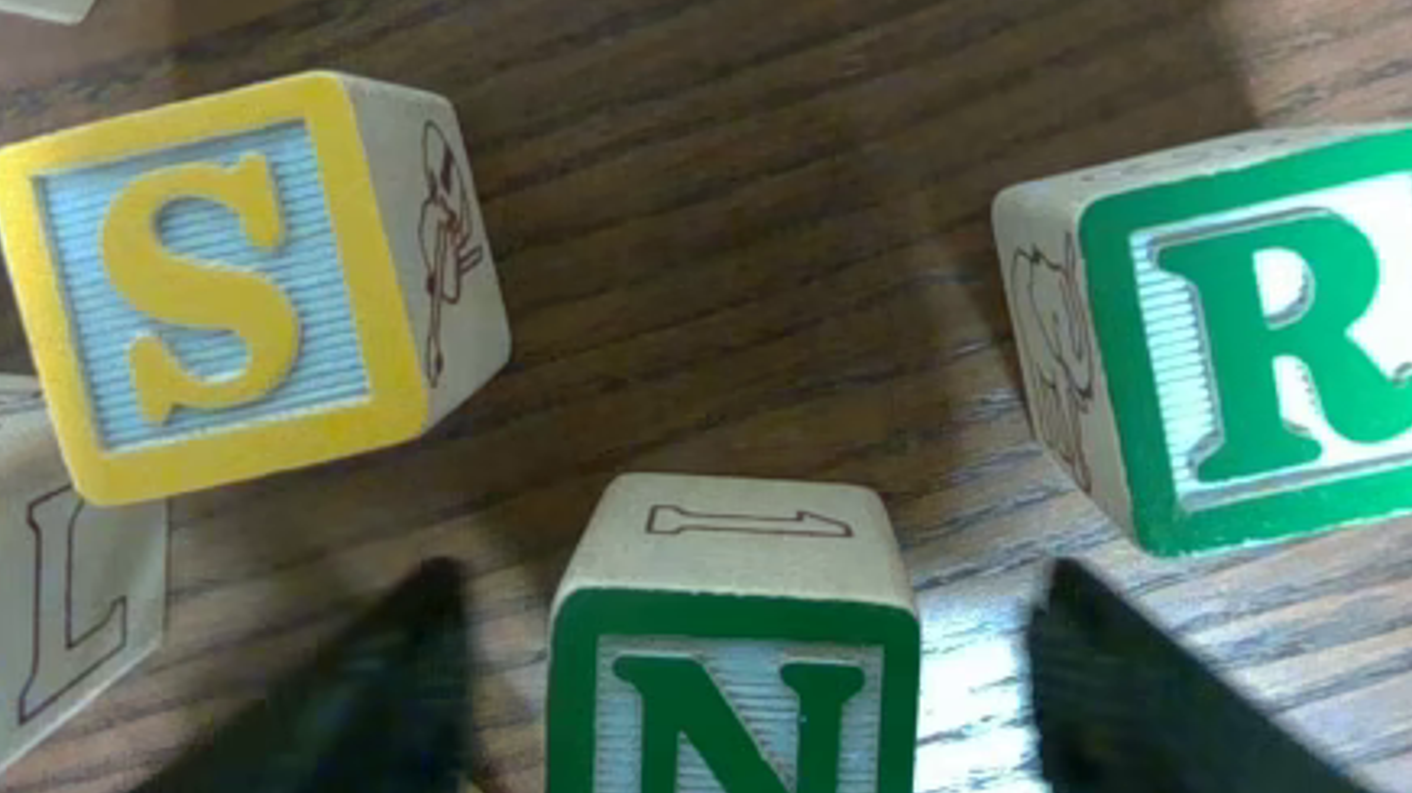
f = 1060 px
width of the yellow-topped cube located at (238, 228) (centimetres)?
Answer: 3.8 centimetres
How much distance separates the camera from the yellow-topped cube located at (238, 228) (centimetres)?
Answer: 8.1 centimetres
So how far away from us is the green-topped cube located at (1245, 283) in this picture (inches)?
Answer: 3.2 inches
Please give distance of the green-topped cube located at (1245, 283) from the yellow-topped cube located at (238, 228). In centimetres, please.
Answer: 7.7 centimetres
